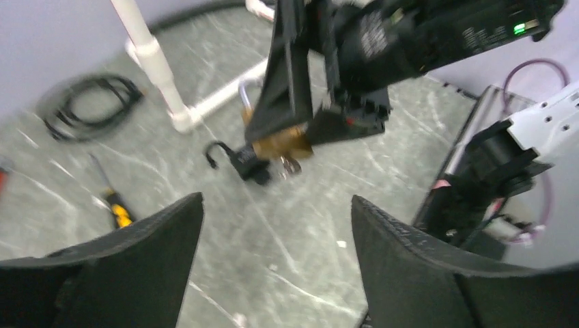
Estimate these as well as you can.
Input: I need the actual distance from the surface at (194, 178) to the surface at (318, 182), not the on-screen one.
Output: 20.8 centimetres
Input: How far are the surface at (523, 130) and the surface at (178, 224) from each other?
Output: 39.8 centimetres
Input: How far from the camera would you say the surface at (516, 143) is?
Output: 35.2 centimetres
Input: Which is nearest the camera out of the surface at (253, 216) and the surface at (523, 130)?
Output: the surface at (523, 130)
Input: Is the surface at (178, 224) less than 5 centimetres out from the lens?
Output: nope
